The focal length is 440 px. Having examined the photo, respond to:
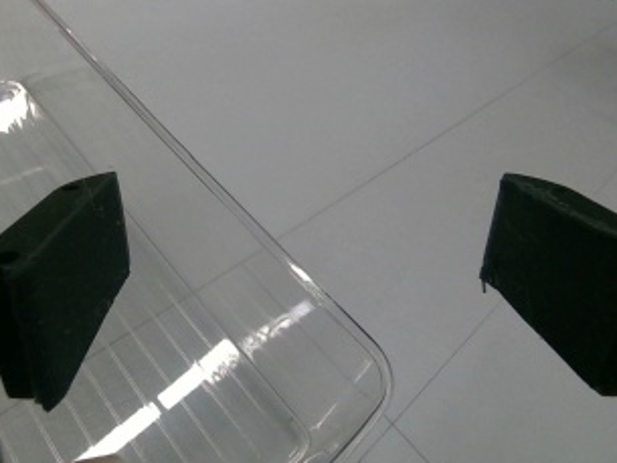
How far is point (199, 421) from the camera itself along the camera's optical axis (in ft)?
0.501

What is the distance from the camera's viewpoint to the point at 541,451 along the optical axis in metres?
0.176

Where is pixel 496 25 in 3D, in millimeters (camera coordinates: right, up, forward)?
(171, 189, 412)

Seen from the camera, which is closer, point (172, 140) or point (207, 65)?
point (172, 140)

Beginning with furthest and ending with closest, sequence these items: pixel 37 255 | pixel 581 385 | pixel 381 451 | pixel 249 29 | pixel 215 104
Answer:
pixel 249 29
pixel 215 104
pixel 581 385
pixel 381 451
pixel 37 255

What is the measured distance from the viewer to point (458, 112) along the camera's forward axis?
31.1 cm

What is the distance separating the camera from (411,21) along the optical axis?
0.381m

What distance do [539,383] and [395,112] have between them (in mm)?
180

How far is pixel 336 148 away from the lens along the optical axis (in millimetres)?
260

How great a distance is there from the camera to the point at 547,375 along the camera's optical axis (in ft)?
0.650

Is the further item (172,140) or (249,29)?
(249,29)

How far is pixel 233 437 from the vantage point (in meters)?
0.152

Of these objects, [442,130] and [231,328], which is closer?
[231,328]

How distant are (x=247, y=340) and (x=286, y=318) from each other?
0.019 metres

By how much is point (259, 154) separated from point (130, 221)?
0.081 metres

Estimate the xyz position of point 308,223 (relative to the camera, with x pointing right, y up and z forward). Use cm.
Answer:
(0.0, 0.4, 22.0)

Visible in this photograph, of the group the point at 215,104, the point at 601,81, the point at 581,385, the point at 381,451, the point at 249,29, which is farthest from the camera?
the point at 601,81

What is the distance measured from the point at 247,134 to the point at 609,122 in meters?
0.279

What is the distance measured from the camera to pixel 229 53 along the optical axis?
298mm

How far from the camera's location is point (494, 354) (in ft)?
0.650

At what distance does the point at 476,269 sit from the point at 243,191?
0.124 metres

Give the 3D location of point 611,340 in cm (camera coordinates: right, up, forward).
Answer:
(4.8, -1.7, 7.2)
